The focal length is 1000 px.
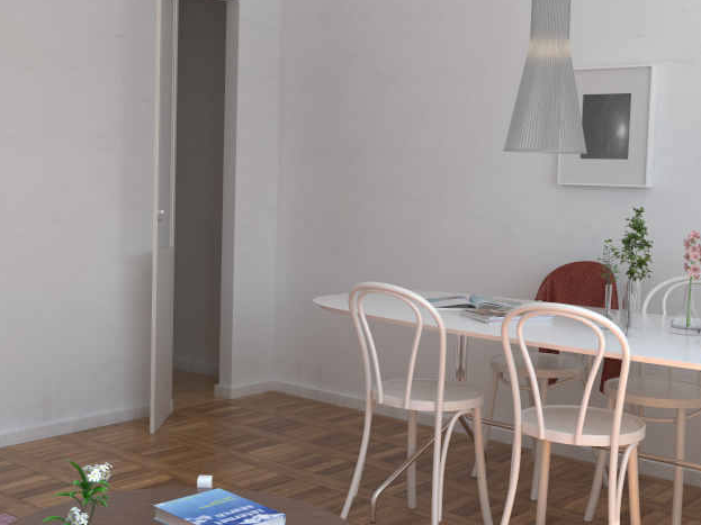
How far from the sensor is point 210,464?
434 centimetres

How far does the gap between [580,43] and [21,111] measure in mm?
2529

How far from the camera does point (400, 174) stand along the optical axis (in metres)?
5.18

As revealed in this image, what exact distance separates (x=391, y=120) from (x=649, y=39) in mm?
1438

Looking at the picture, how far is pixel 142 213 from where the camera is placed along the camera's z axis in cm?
503

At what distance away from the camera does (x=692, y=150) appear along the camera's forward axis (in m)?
4.18

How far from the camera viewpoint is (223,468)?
429cm

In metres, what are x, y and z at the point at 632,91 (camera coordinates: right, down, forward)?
(1.22, -0.74, 4.29)

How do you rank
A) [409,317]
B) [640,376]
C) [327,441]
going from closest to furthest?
[409,317]
[640,376]
[327,441]

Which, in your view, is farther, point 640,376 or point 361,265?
point 361,265

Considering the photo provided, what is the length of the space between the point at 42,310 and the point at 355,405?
1746mm

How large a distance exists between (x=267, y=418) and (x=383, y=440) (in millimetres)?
684

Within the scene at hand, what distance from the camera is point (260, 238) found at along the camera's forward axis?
5678 mm

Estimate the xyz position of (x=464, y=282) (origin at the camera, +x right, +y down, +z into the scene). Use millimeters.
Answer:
(565, 100, 4955)

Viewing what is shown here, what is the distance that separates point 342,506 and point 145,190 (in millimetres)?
2025

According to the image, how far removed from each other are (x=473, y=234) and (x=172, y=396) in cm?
196

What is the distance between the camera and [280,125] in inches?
225

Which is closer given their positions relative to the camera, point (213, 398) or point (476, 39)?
point (476, 39)

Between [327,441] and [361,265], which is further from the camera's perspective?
[361,265]

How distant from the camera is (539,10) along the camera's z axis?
135 inches

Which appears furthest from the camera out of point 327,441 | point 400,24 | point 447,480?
point 400,24

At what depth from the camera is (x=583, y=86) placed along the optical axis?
4.43 meters

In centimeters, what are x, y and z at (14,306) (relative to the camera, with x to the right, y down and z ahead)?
(-152, 20, 452)
